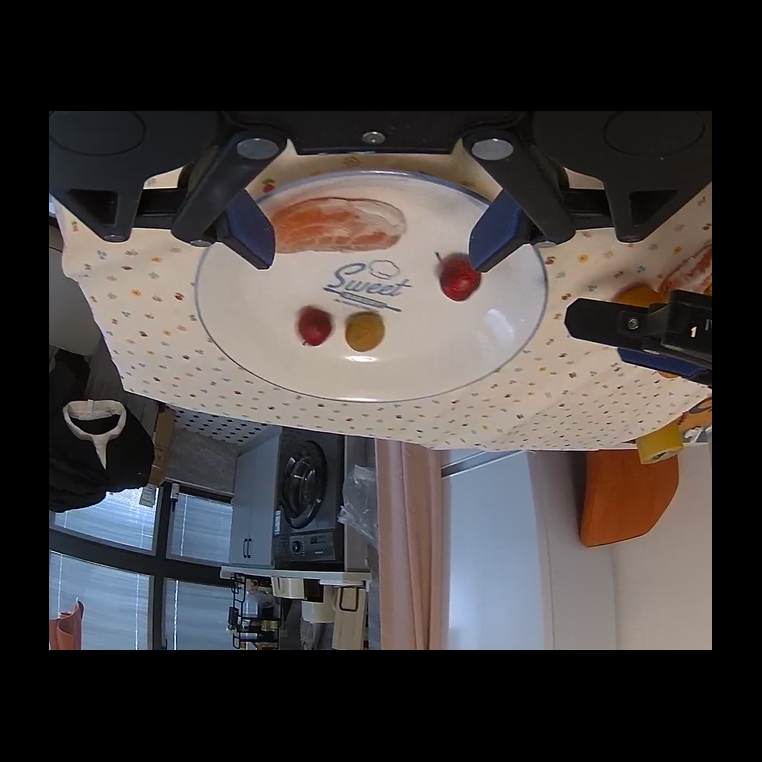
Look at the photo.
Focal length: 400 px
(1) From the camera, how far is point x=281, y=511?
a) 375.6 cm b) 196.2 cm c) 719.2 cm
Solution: b) 196.2 cm
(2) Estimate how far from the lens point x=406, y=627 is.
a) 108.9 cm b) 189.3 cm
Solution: a) 108.9 cm
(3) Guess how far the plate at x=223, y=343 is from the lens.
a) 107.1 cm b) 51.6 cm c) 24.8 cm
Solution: c) 24.8 cm
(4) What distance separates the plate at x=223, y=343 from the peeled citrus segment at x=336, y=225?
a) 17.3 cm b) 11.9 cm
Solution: b) 11.9 cm
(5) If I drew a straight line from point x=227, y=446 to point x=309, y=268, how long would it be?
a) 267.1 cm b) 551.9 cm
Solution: a) 267.1 cm
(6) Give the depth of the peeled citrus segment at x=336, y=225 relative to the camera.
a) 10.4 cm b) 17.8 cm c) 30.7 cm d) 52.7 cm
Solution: b) 17.8 cm
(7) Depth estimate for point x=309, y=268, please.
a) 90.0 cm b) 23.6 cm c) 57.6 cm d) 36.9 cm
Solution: b) 23.6 cm
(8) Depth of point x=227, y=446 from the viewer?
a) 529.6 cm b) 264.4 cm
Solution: b) 264.4 cm
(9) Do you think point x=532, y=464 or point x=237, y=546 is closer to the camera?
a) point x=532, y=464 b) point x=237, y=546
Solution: a) point x=532, y=464
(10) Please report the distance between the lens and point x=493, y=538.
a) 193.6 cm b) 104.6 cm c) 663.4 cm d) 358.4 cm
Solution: b) 104.6 cm
